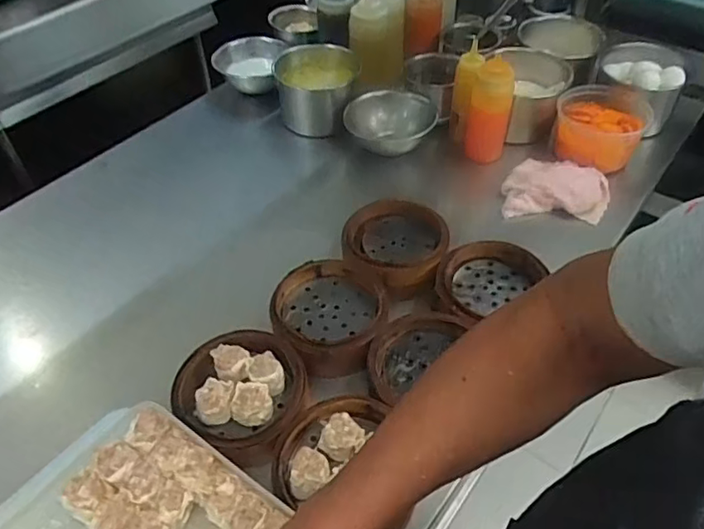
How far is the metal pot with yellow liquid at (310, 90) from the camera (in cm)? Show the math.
Endpoints: (315, 43), (315, 138)
Actual span: about 17.3 cm
Span in the image = 138 - 43 = 95 px
Focal length: about 560 px
Distance = focal length * actual span / span in the image = 560 * 17.3 / 95 = 102.0 cm
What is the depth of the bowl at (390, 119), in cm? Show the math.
Endpoints: (342, 121), (437, 121)
Actual span: about 16.5 cm
Span in the image = 437 - 342 = 95 px
Distance = focal length * actual span / span in the image = 560 * 16.5 / 95 = 97.3 cm
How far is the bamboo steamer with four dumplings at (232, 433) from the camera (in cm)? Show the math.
Endpoints: (280, 338), (204, 439)
Actual span: about 14.2 cm
Span in the image = sqrt((280 - 204)^2 + (439 - 338)^2) = 126 px
Distance = focal length * actual span / span in the image = 560 * 14.2 / 126 = 63.1 cm
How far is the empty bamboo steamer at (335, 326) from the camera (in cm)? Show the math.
Endpoints: (328, 258), (328, 378)
Actual span: about 14.9 cm
Span in the image = 378 - 258 = 120 px
Distance = focal length * actual span / span in the image = 560 * 14.9 / 120 = 69.5 cm
